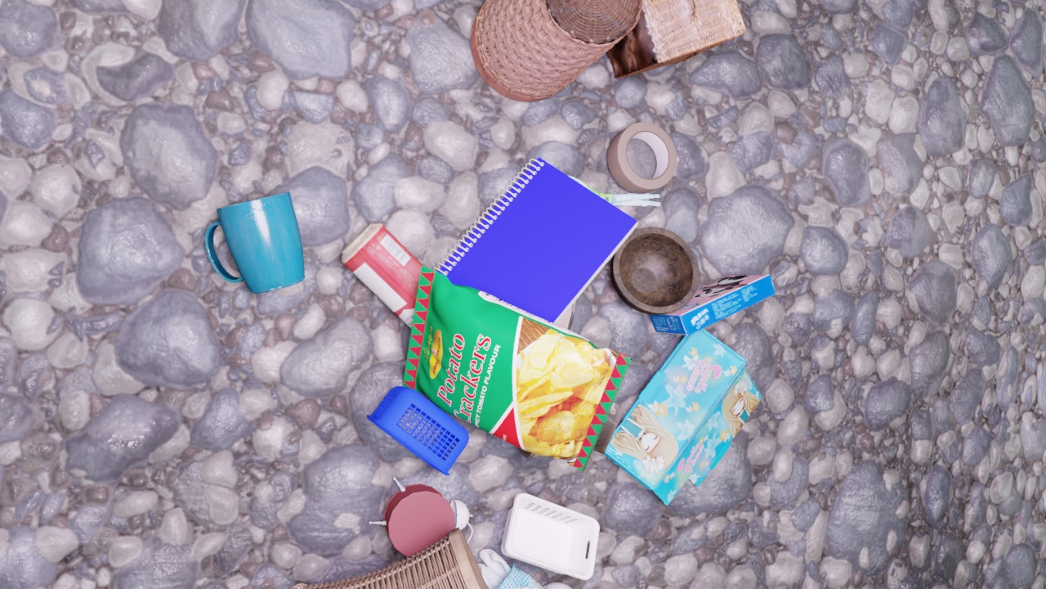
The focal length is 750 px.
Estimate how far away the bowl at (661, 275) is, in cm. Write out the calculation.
Edge pixels: (611, 271), (699, 271)
Physical size ≈ 12.1 cm
Size in pixels = 699 − 611 = 88 px
Distance from the camera = focal length × physical size / size in pixels = 750 × 12.1 / 88 = 103.1 cm
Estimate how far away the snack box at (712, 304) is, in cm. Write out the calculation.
Edge pixels: (655, 330), (770, 274)
Physical size ≈ 18.0 cm
Size in pixels = √((770 − 655)² + (330 − 274)²) = 128 px
Distance from the camera = focal length × physical size / size in pixels = 750 × 18.0 / 128 = 105.5 cm
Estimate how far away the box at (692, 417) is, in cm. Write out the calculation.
Edge pixels: (735, 351), (637, 481)
Physical size ≈ 23.0 cm
Size in pixels = √((735 − 637)² + (481 − 351)²) = 163 px
Distance from the camera = focal length × physical size / size in pixels = 750 × 23.0 / 163 = 105.8 cm
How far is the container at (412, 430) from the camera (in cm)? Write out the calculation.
Edge pixels: (383, 398), (459, 456)
Physical size ≈ 11.7 cm
Size in pixels = √((459 − 383)² + (456 − 398)²) = 96 px
Distance from the camera = focal length × physical size / size in pixels = 750 × 11.7 / 96 = 91.4 cm
